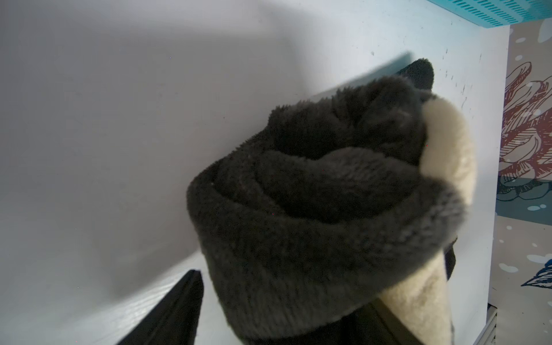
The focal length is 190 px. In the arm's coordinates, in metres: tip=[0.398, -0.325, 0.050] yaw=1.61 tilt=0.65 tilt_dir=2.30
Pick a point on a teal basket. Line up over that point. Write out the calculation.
Teal basket: at (491, 13)
Going straight down, the gripper lands at: (247, 249)
Error right in the image ≈ 0.300 m
Error up in the image ≈ 0.214 m
Image right, in the arm's axes = (cos(yaw), sin(yaw)) = (cos(1.61), sin(1.61)) = (-0.039, 0.999)
Image up, in the arm's axes = (-sin(yaw), cos(yaw)) = (-0.999, -0.039)
Move = error right * image right + error up * image up = 0.300 * (-0.039, 0.999) + 0.214 * (-0.999, -0.039) = (-0.225, 0.291) m
Target = tip + move = (0.398, -0.325) + (-0.225, 0.291) = (0.173, -0.034) m
Length of the move = sqrt((-0.225)^2 + 0.291^2) = 0.368 m
Lined up already (within 0.02 m)? 0.368 >= 0.02, so no
